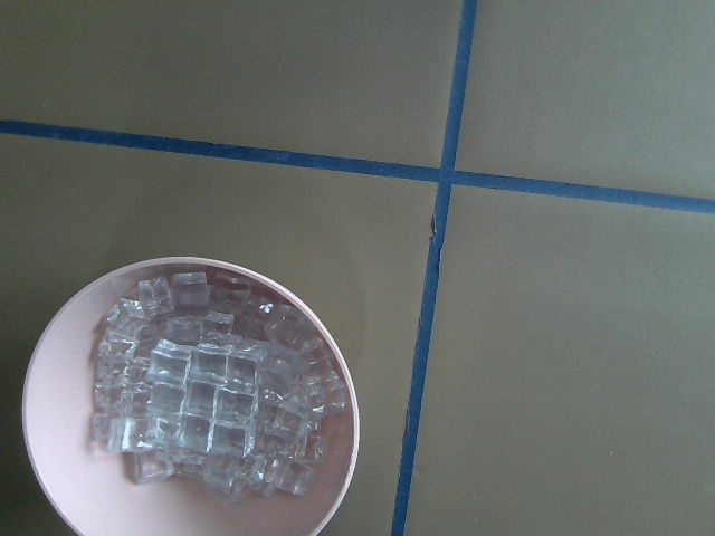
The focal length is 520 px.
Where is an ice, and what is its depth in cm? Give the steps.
Pixel: (154, 293)
Edges: (139, 301), (171, 293)
Span in pixels = √((171 - 139)² + (301 - 293)²) = 33 px
Real span ≈ 2.2 cm
Distance from the camera = focal length × real span / span in pixels = 520 × 2.2 / 33 = 34.7 cm
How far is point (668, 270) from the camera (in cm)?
38.1
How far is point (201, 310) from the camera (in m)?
0.34
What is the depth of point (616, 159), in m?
0.37
